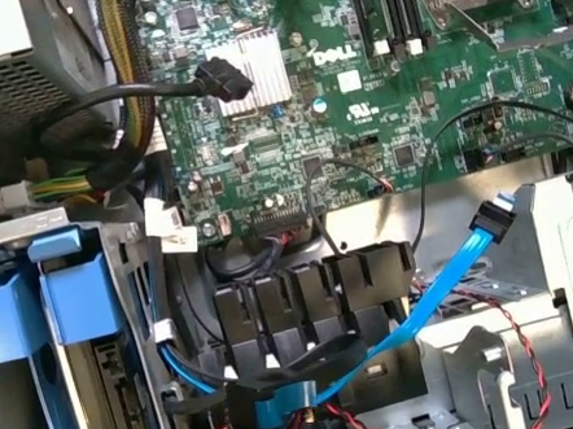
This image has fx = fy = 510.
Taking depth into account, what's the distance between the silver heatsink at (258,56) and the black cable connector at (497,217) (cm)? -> Roughly 16.9 cm
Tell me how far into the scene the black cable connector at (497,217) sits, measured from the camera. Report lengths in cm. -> Roughly 20.6 cm
